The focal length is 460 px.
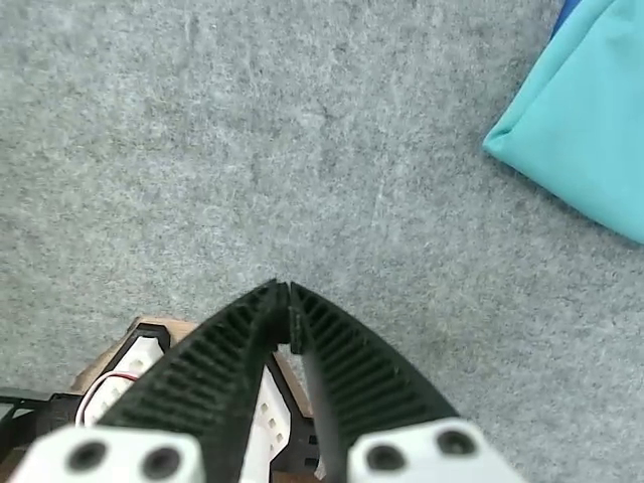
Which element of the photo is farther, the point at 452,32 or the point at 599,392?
the point at 599,392

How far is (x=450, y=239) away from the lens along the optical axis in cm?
23.4

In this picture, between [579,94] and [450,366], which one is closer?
[579,94]

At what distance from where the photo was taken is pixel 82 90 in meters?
0.20

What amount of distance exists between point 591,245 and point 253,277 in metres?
0.18

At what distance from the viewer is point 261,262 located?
0.762 ft

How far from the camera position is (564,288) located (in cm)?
24.6

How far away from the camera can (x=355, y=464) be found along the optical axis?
0.07m

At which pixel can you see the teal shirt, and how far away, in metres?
(584,131), 0.194 metres

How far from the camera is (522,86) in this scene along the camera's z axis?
7.83 inches

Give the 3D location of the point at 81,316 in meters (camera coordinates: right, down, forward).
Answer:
(-0.123, 0.042, 0.239)

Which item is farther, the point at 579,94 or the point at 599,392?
the point at 599,392

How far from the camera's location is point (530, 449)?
0.28m

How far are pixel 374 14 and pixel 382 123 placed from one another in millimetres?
46

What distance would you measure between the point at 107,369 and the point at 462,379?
0.640 feet

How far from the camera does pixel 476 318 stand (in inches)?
9.81

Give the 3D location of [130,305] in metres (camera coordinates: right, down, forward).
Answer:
(-0.097, 0.036, 0.238)

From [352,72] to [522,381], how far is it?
0.644 ft
